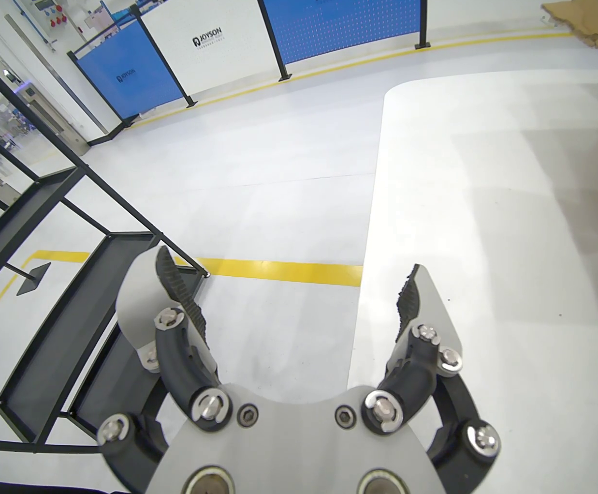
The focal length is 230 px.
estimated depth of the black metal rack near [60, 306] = 81 centimeters.
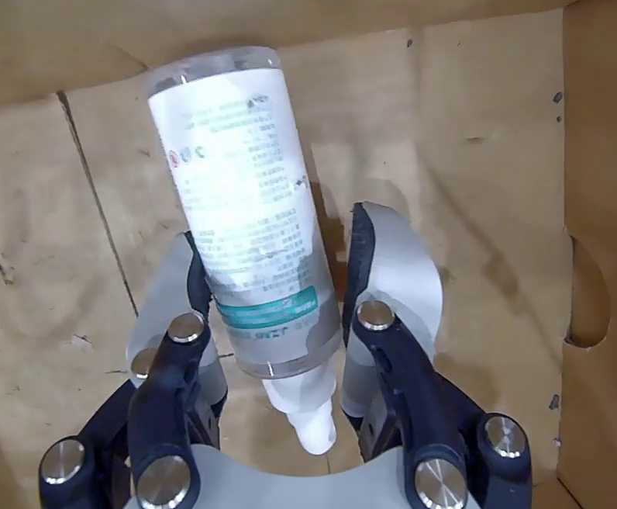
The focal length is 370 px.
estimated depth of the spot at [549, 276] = 15 centimeters.
